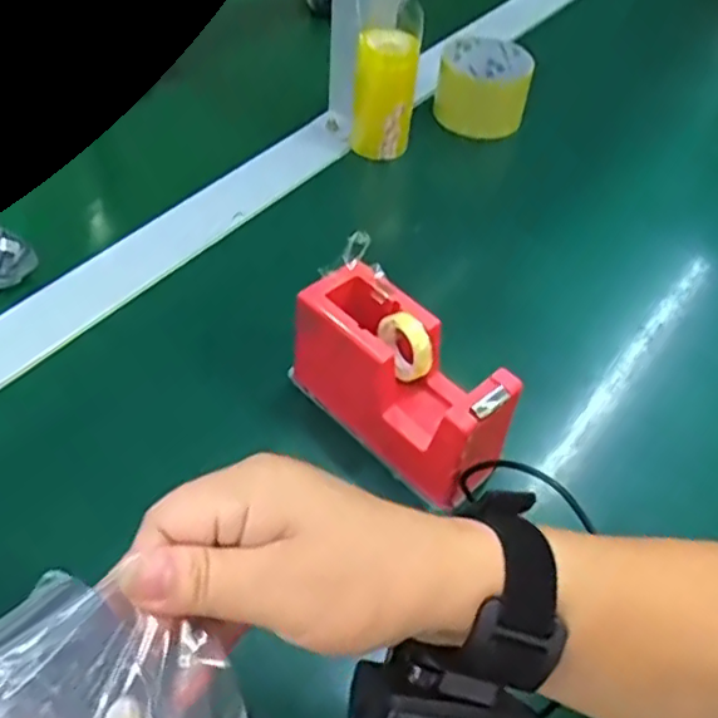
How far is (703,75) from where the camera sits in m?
1.04

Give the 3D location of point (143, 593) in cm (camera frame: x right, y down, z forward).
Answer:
(-6.5, 7.1, 22.7)

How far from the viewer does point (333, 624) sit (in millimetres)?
233

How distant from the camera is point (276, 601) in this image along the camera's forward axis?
23.3 cm

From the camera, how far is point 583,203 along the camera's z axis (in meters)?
1.36

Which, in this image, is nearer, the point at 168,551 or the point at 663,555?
the point at 168,551

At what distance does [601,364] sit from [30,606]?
141.7cm

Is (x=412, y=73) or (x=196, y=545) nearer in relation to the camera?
(x=196, y=545)

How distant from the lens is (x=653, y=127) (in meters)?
1.14

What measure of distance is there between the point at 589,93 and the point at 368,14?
739 mm

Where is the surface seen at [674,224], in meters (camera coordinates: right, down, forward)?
(0.493, -0.211, 1.178)

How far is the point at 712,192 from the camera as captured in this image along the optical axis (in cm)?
108.0

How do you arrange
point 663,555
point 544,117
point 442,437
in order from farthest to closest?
point 544,117, point 442,437, point 663,555

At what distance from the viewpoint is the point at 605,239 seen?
4.337 feet

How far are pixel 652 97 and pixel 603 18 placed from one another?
15.3cm

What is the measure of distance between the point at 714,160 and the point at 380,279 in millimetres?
823

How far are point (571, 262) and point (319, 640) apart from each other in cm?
127.1

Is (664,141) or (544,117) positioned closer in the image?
(664,141)

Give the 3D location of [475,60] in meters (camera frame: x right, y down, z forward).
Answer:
(0.112, -0.287, 0.725)

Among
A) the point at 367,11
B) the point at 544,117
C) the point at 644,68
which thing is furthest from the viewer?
the point at 544,117

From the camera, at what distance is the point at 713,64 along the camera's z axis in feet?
3.35

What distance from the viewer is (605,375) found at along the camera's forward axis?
1527 millimetres
